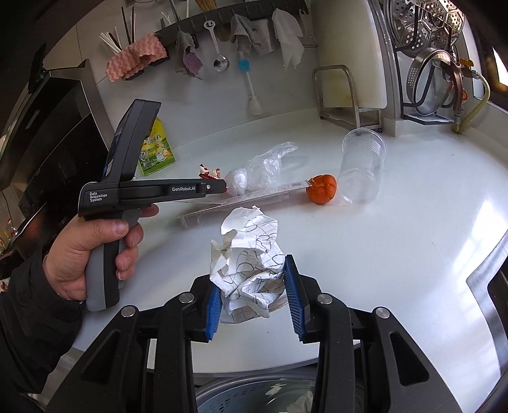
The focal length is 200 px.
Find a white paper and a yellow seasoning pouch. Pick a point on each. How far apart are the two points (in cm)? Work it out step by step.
White paper: pixel (246, 267), depth ≈ 9.5 cm
Yellow seasoning pouch: pixel (156, 155), depth ≈ 54.4 cm
Difference in the image plane ≈ 38.2 cm
Depth difference = 54.4 − 9.5 = 44.9 cm
Distance = √(difference in the image plane² + depth difference²) = √(38.2² + 44.9²) = 59.0 cm
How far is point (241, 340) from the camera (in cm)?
12.9
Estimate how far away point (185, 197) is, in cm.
17.0
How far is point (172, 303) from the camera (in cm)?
7.1
